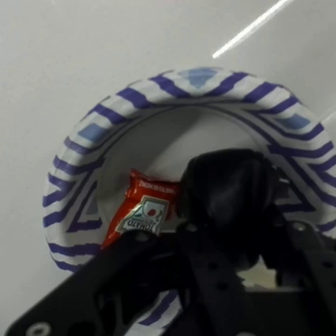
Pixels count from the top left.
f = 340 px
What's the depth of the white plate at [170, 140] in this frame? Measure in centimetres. 23.3 cm.
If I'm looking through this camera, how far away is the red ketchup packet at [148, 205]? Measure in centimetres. The depth is 18.8 cm.
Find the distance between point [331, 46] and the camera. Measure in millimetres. I'd estimate 221 mm.
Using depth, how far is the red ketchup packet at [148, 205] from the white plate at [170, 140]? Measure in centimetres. That's roughly 6.1 cm.
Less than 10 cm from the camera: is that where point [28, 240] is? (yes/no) No.
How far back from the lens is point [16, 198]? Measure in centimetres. 24.1 cm, roughly.
